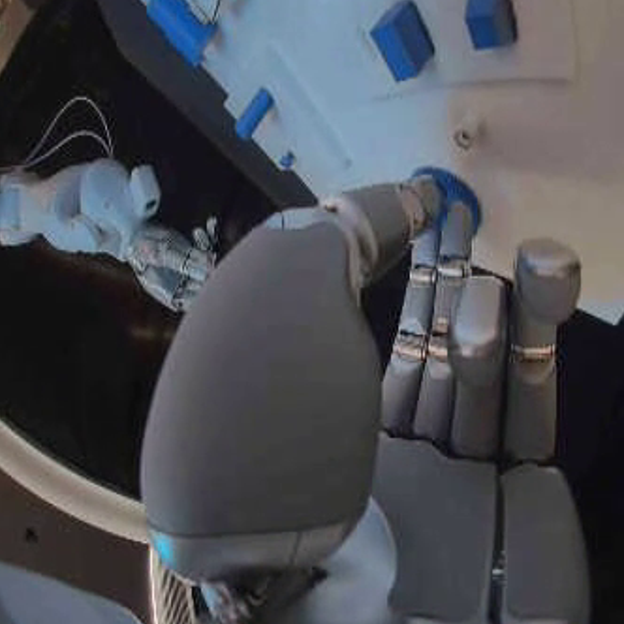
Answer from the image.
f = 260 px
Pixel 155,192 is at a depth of 29.9 centimeters.
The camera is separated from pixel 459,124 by 8.8 centimeters.
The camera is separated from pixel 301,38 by 11.7 centimeters.
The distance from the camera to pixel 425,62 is 7.1 centimeters.
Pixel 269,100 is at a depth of 17.7 centimeters.
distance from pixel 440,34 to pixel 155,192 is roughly 35.7 centimeters
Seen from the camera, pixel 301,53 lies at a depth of 12.8 centimeters.
